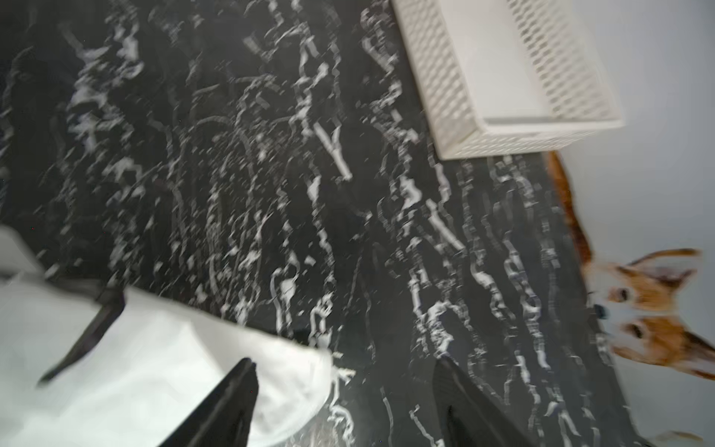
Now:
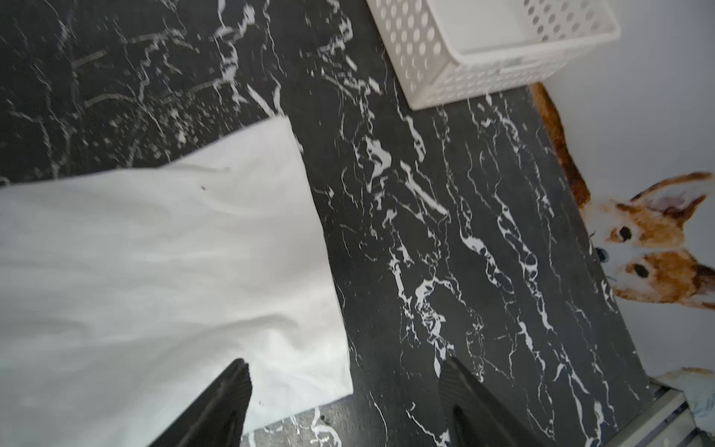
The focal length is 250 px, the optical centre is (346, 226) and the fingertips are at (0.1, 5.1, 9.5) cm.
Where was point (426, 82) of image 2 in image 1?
[456, 140]
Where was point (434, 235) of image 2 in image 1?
[450, 265]
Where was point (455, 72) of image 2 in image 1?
[481, 136]
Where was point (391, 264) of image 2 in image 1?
[410, 283]
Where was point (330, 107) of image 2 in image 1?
[375, 148]
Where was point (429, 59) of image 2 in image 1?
[460, 124]
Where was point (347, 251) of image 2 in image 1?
[375, 265]
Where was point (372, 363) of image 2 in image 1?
[386, 363]
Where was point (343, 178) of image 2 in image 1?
[379, 205]
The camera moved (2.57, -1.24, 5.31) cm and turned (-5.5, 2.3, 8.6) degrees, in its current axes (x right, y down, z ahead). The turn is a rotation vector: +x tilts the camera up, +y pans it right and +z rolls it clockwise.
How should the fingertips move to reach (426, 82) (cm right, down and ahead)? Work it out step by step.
In image 1: (456, 140)
Lens distortion: small, but non-square pixels can throw off triangulation
Depth ~ 25.4 cm
Right of the camera ~ 8.1 cm
Down from the camera ~ -13.6 cm
From the fingertips = (right, down, depth) - fingertips = (8.1, -13.6, 25.4) - (0.1, 5.1, 9.5) = (8.0, -18.7, 15.9) cm
Between the fingers? no
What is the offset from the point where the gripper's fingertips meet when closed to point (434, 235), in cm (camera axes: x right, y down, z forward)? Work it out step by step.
In image 1: (450, 265)
Lens distortion: small
Without the rotation = (450, 265) rotated by (5.5, -2.3, -8.6) degrees = (440, 226)
Disparity in y = 226 - 235 = -9 px, too small to triangulate
Depth ~ 27.0 cm
Right of the camera = (x - centre x) * depth / focal length = (434 - 346) * 27.0 / 250 = 9.5 cm
Down from the camera = (y - centre y) * depth / focal length = (235 - 226) * 27.0 / 250 = 1.0 cm
From the fingertips = (right, down, depth) - fingertips = (9.5, 1.0, 27.0) - (0.1, 5.1, 9.5) = (9.4, -4.1, 17.5) cm
Between the fingers? no
